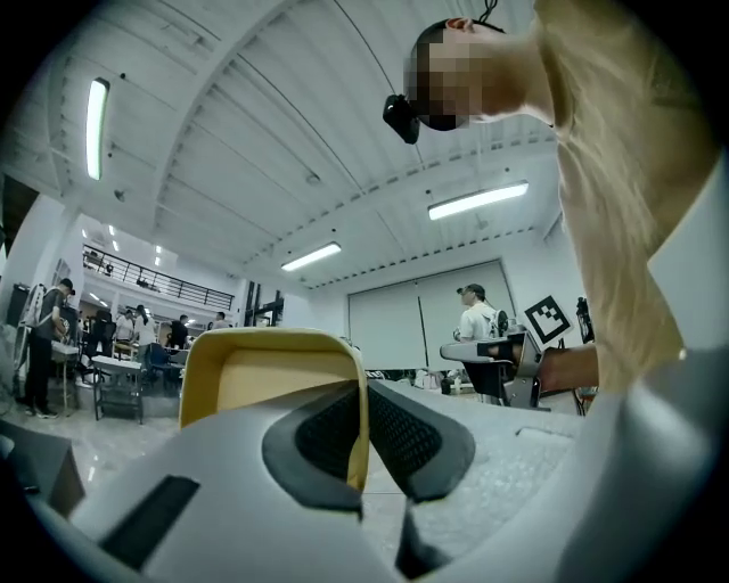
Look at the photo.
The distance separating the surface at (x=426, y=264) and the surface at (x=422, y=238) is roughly 0.71 meters.
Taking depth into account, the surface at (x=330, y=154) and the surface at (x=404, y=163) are 0.76 meters apart.
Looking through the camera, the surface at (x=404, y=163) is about 1.52 meters away.
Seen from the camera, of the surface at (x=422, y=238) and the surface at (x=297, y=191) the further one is the surface at (x=422, y=238).
